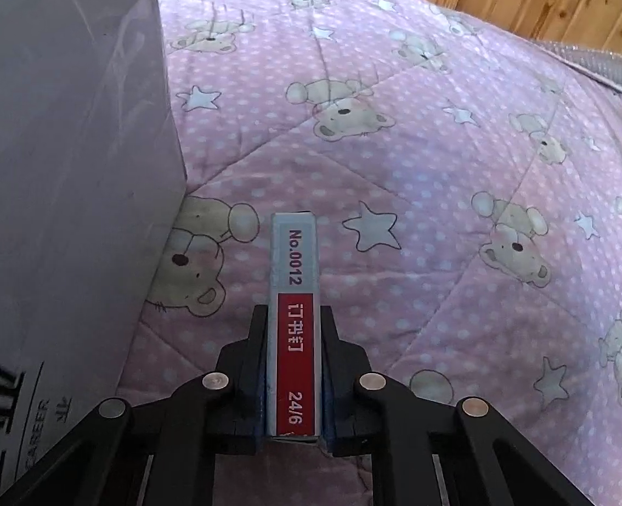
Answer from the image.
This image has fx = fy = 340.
proximity winner the slim staple box at <294, 331> vs the grey cardboard box at <8, 172>: grey cardboard box
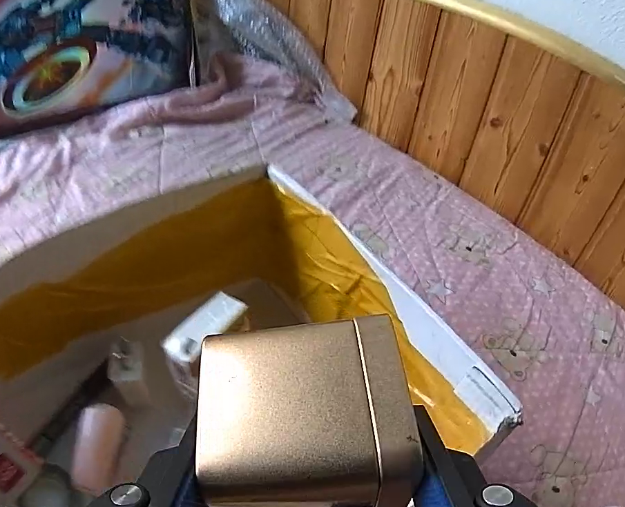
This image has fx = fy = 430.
proximity winner the point at <65, 247> vs the point at <411, 417>: point at <411, 417>
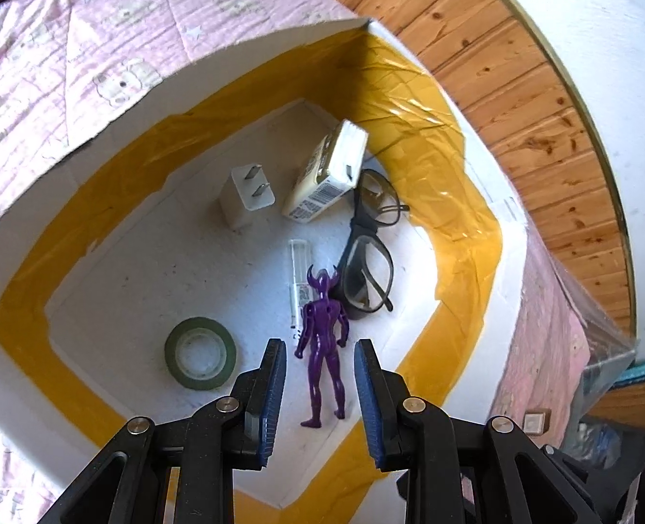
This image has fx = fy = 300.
proximity winner the green tape roll at <200, 354> vs the point at <214, 182>: green tape roll at <200, 354>
